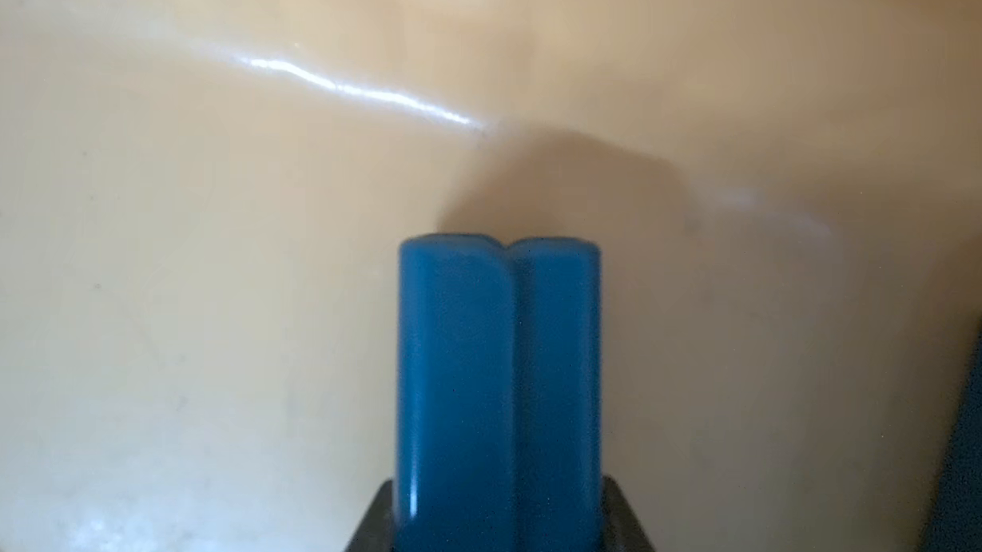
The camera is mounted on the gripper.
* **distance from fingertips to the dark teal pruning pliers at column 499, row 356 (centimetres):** 3.7
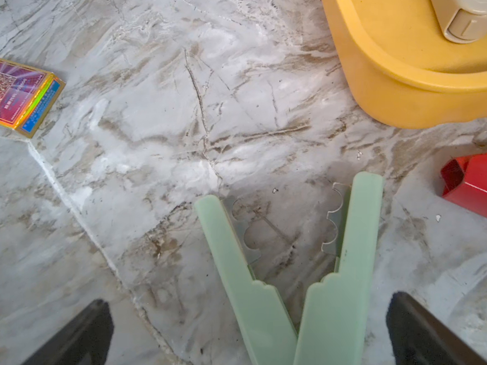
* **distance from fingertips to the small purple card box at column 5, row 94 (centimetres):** 28.6
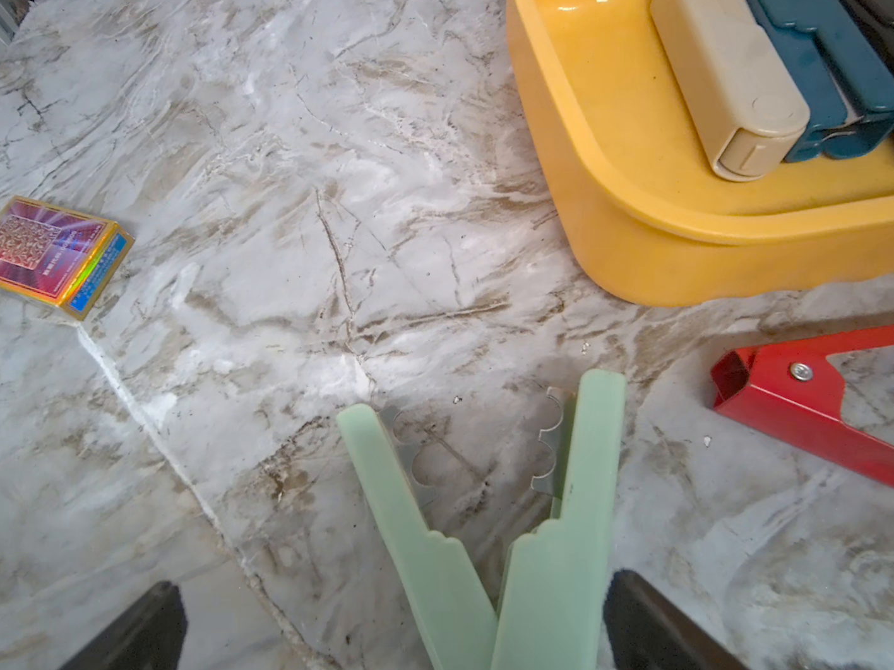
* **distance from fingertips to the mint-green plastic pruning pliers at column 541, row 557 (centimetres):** 7.5
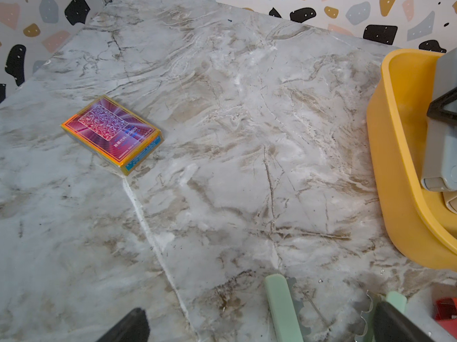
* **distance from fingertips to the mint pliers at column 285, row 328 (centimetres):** 9.6
